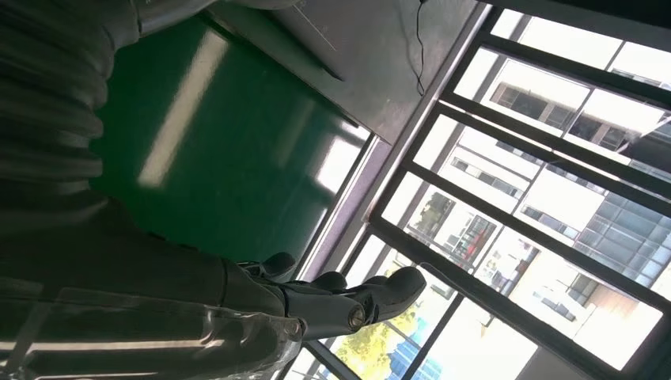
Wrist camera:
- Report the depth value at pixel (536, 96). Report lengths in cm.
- 221.6 centimeters
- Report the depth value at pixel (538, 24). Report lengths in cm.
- 225.3 centimeters
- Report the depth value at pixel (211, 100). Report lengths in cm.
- 38.6 centimeters
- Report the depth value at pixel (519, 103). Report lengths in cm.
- 224.8 centimeters
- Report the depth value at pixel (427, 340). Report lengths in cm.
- 221.5 centimeters
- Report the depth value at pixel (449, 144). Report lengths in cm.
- 235.2 centimeters
